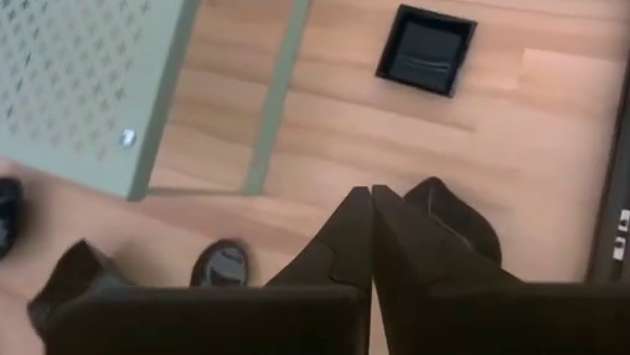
- In the image from the wrist camera, what shift lines the gripper up on the small square plate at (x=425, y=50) (inches)?
- 2.4 in to the right, 0.2 in up
- What is the distance between the camera and the small square plate (inches)?
- 12.6 in
